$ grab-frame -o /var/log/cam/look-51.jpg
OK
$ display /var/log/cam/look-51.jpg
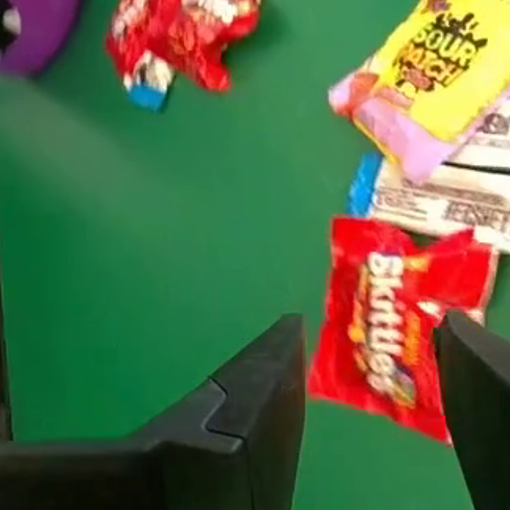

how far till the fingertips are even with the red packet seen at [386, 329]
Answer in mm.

84 millimetres

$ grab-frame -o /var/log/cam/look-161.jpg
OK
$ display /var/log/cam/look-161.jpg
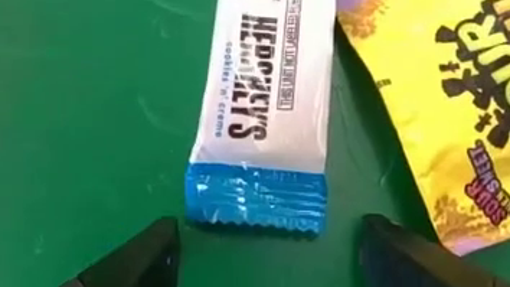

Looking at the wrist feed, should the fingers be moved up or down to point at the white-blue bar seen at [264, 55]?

Up

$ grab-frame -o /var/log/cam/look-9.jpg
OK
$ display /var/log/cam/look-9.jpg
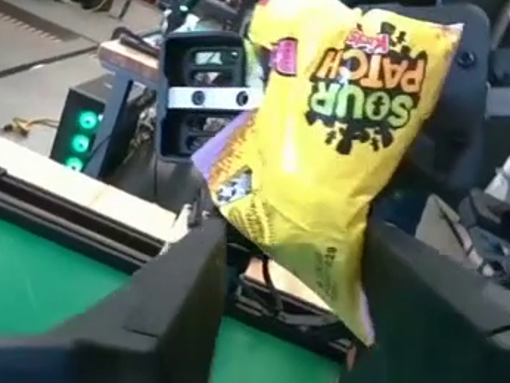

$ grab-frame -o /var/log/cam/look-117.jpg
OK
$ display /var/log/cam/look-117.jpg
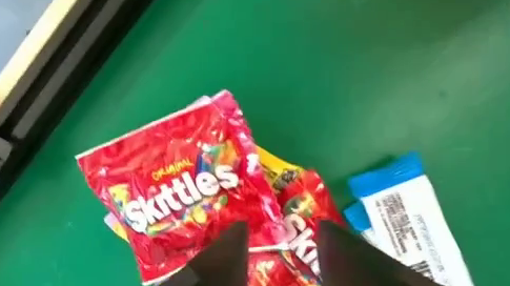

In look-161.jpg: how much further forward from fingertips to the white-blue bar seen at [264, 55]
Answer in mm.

14 millimetres

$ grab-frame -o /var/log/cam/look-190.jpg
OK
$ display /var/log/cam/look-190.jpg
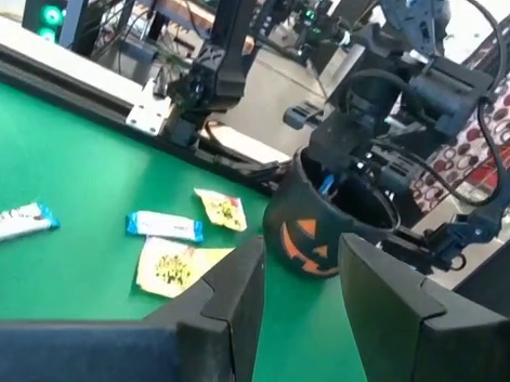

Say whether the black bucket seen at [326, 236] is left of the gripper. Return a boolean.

False

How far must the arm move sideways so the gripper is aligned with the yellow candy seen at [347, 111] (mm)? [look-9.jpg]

Right: 9 millimetres

